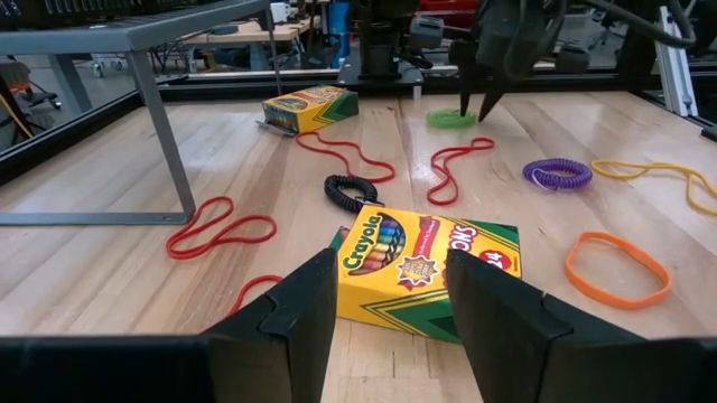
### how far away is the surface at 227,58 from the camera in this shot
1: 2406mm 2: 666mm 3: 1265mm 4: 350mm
1: 2406mm

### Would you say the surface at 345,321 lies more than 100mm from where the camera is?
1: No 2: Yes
2: Yes

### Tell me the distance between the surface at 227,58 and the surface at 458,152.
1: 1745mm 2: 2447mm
2: 2447mm

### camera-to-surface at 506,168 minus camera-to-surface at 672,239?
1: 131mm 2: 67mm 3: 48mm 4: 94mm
4: 94mm

